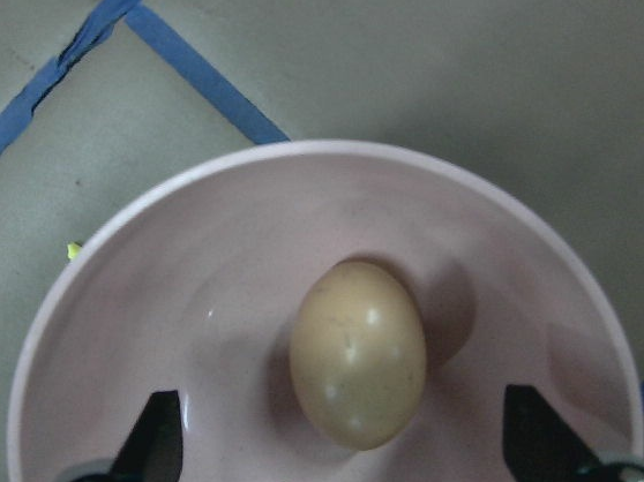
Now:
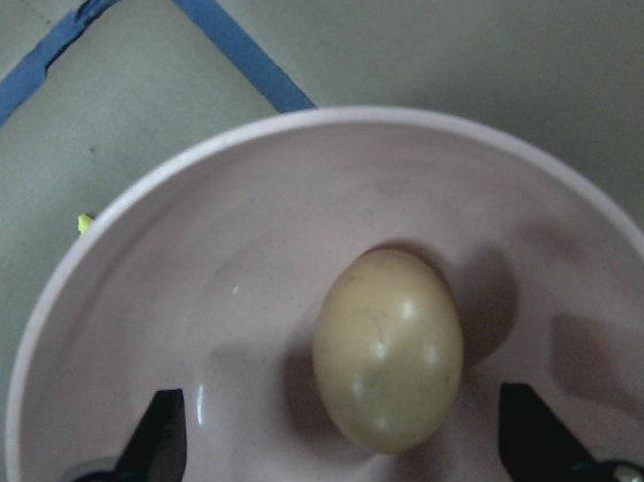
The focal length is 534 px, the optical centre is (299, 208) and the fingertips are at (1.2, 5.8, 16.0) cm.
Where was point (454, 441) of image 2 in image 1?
[425, 438]
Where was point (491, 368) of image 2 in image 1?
[455, 367]
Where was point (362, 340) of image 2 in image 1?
[332, 346]
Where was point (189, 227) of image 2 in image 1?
[170, 250]
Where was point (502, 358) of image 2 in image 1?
[465, 357]
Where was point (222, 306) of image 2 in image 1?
[204, 321]
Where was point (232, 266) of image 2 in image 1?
[212, 284]
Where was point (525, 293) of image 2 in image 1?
[482, 298]
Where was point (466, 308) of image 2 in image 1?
[430, 313]
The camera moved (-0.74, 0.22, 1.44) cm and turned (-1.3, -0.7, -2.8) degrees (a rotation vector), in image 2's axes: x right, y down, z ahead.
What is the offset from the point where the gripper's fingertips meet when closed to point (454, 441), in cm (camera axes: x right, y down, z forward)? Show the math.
In image 1: (425, 438)
Lens distortion: small
Without the rotation = (425, 438) rotated by (1.3, 0.7, 2.8) degrees = (420, 430)
Parallax in x = 420 - 454 = -34 px
Pixels from centre = 420 - 299 = 121 px
Depth = (focal length · move right - pixels from centre · move ahead) / parallax = (534 · (-0.74) - 121 · 1.44) / (-34) = (-395.16 - 174.24) / (-34) = -569.4 / (-34) = 16.7 cm
Right of the camera = (x - centre x) · depth / focal length = (454 - 299) · 16.7 / 534 = 4.8 cm
Down from the camera = (y - centre y) · depth / focal length = (441 - 208) · 16.7 / 534 = 7.3 cm
Offset = (right, down, depth) - fingertips = (4.8, 7.3, 16.7) - (1.2, 5.8, 16.0) = (3.6, 1.5, 0.7) cm
Would the fingertips close on that exact spot? maybe
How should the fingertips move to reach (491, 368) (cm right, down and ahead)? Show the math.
In image 1: (455, 367)
Lens distortion: small
Without the rotation = (455, 367) rotated by (1.3, 0.7, 2.8) degrees = (453, 362)
Parallax in x = 453 - 491 = -38 px
Pixels from centre = 453 - 299 = 154 px
Depth = (focal length · move right - pixels from centre · move ahead) / parallax = (534 · (-0.74) - 154 · 1.44) / (-38) = (-395.16 - 221.76) / (-38) = -616.92 / (-38) = 16.2 cm
Right of the camera = (x - centre x) · depth / focal length = (491 - 299) · 16.2 / 534 = 5.8 cm
Down from the camera = (y - centre y) · depth / focal length = (368 - 208) · 16.2 / 534 = 4.9 cm
Offset = (right, down, depth) - fingertips = (5.8, 4.9, 16.2) - (1.2, 5.8, 16.0) = (4.6, -0.9, 0.2) cm
Would the fingertips close on that exact spot? maybe
